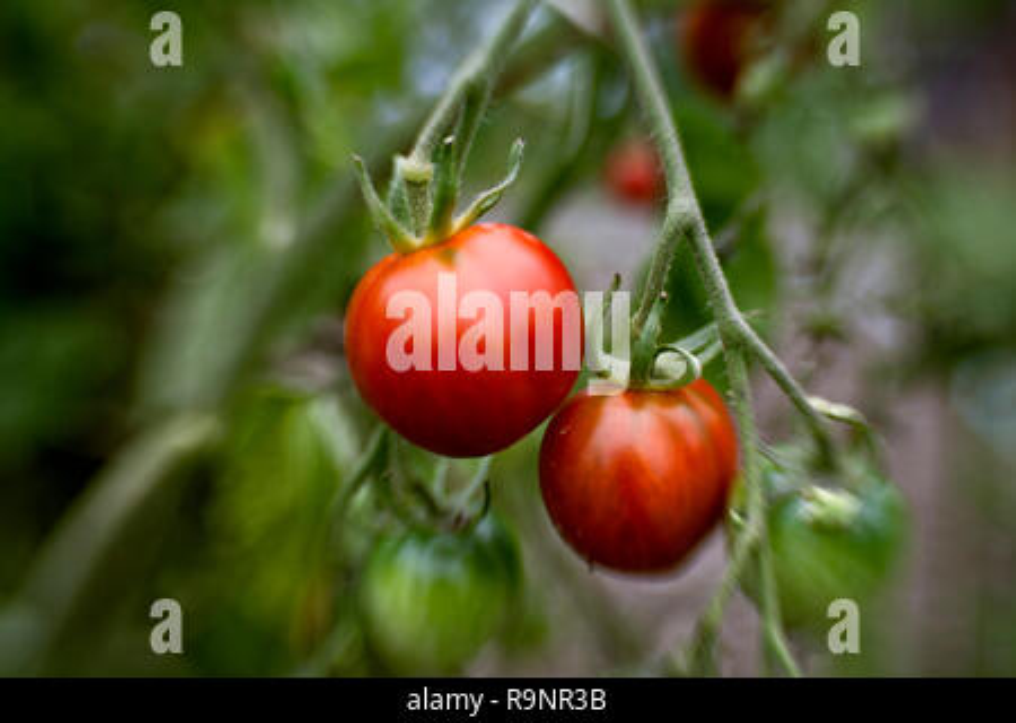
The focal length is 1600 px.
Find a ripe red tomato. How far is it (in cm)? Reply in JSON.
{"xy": [463, 389], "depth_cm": 25.8}
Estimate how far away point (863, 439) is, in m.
0.29
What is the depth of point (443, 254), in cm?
25.7
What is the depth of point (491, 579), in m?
0.31
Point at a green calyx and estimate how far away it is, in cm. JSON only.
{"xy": [430, 195], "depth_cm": 26.3}
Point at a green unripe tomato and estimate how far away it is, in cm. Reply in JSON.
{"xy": [439, 595], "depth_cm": 30.6}
